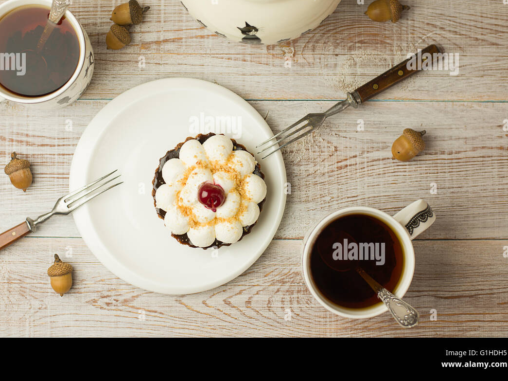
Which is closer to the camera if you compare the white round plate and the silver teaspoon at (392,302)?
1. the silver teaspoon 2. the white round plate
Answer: 1
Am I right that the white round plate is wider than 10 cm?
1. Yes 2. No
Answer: 1
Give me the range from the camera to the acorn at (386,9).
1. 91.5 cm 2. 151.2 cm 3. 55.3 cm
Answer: 3
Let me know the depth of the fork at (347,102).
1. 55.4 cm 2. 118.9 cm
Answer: 1
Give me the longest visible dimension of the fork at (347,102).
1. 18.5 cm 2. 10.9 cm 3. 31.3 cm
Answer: 1
